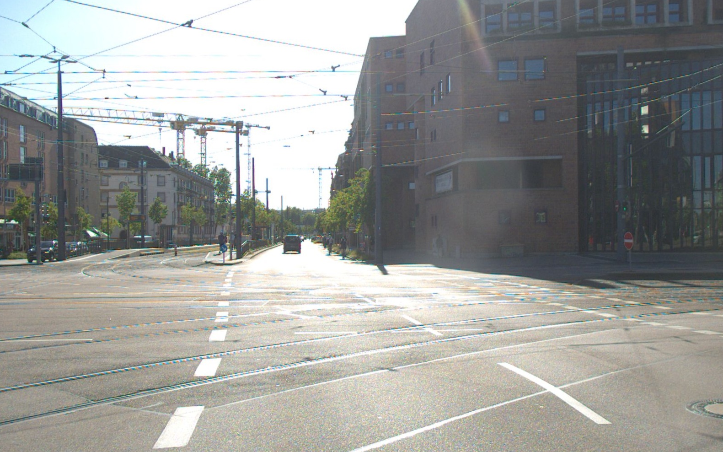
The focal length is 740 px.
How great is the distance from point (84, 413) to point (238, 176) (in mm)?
49561

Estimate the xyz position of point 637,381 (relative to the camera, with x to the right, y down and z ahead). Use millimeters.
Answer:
(2805, 1506, 7480)

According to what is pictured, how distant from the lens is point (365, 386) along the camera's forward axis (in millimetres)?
7713

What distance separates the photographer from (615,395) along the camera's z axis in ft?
22.6

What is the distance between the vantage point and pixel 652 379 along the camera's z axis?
298 inches

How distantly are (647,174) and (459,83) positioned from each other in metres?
13.9

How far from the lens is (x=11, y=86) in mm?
19791

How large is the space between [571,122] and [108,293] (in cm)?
3619

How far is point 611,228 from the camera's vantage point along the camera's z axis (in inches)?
1918

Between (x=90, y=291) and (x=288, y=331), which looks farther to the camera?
(x=90, y=291)

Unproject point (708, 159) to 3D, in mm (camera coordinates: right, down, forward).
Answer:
(21664, -3952, 45981)

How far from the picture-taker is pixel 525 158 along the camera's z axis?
50.5 metres

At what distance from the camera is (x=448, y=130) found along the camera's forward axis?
54769 mm

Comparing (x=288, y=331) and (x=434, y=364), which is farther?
(x=288, y=331)

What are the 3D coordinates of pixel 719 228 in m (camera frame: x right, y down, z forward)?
(22.26, 0.17, 45.73)

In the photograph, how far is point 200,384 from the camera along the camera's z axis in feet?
27.4

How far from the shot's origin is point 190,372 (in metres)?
8.97

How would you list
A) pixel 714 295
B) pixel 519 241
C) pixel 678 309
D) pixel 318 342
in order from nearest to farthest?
pixel 318 342 < pixel 678 309 < pixel 714 295 < pixel 519 241

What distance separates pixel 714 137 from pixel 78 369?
1775 inches

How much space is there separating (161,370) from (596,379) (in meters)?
5.14

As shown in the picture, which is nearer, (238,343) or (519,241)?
(238,343)

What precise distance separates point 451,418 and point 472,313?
876 centimetres

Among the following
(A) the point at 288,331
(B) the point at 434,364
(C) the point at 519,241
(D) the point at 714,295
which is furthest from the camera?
(C) the point at 519,241
